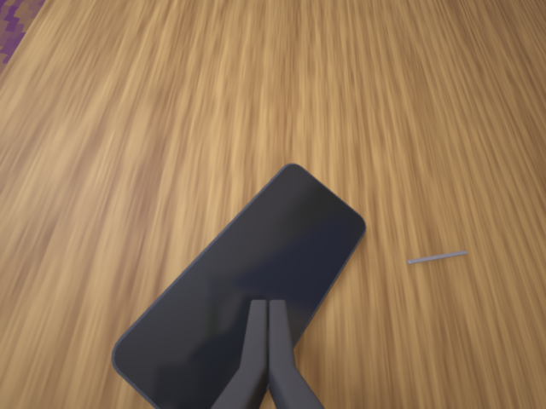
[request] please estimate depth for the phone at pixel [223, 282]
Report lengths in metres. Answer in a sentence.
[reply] In camera coordinates, the phone at pixel [223, 282] has a depth of 0.131m.
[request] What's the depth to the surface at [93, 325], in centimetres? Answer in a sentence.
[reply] The surface at [93, 325] appears at a camera distance of 11.9cm.
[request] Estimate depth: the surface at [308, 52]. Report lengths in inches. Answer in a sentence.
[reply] The surface at [308, 52] sits 8.8in from the camera.
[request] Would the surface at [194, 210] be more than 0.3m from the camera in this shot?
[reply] no
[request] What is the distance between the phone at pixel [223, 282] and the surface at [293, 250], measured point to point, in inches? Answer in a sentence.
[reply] The estimated distance from the surface at [293, 250] to the phone at pixel [223, 282] is 1.9in.
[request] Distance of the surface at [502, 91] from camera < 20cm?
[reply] no
